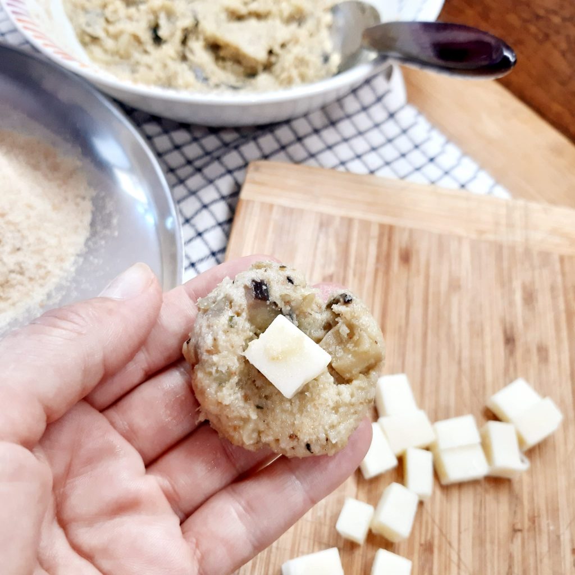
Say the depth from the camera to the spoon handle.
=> 51.5 centimetres
